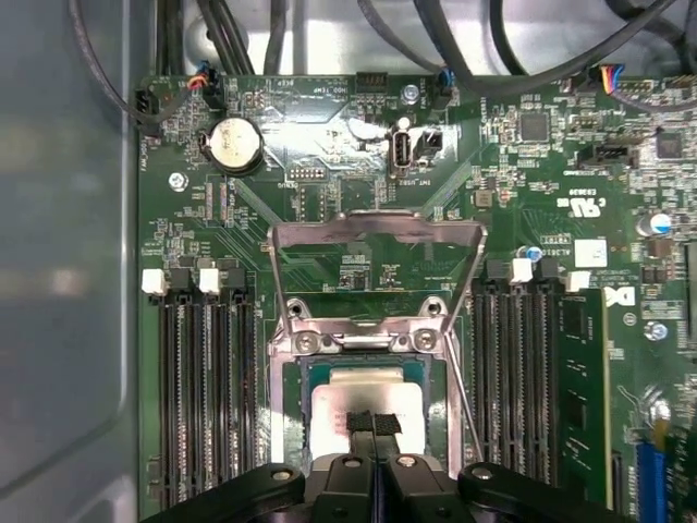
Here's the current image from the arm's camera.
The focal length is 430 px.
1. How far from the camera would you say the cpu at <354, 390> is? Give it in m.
0.166 metres
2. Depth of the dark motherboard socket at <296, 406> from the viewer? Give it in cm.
17.2 centimetres
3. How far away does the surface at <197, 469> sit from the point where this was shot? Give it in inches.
6.7 inches
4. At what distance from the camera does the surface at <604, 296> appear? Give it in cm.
14.5 centimetres
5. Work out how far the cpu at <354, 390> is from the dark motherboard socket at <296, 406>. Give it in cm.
2.5 centimetres
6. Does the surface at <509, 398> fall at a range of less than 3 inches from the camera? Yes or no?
no
